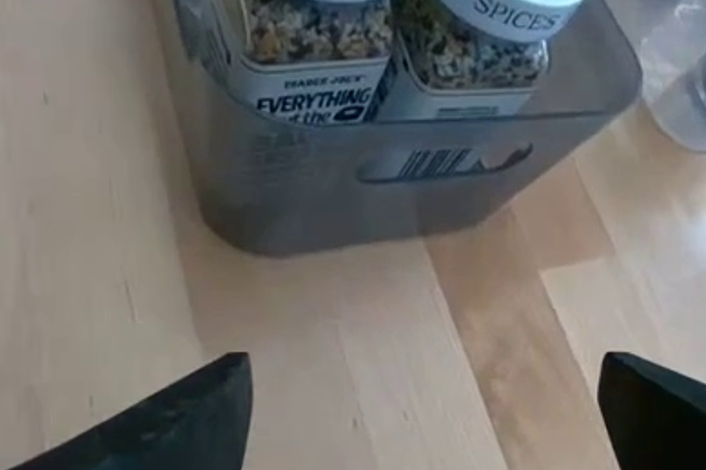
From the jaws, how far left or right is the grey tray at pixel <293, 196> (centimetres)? 3.3 cm left.
